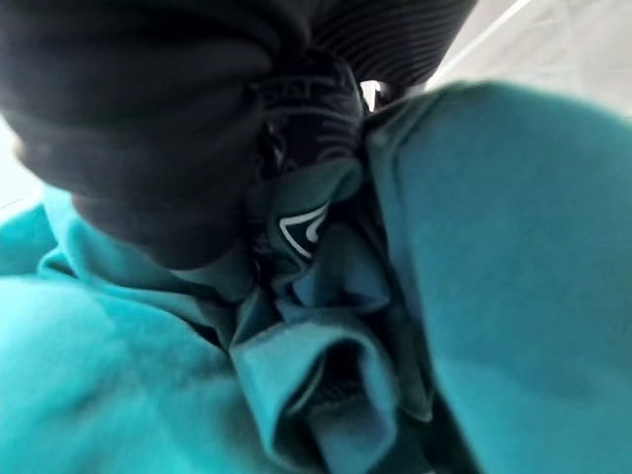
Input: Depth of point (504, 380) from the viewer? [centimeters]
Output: 8.5
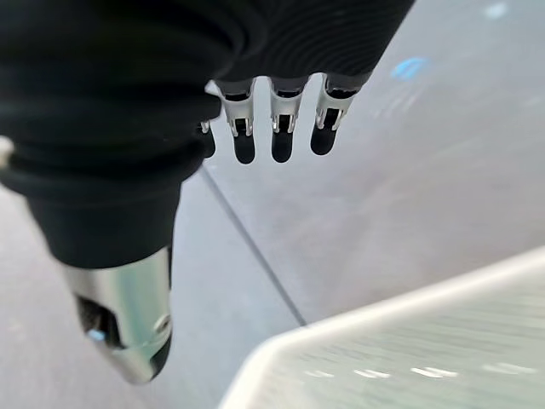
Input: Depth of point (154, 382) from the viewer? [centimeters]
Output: 75.1
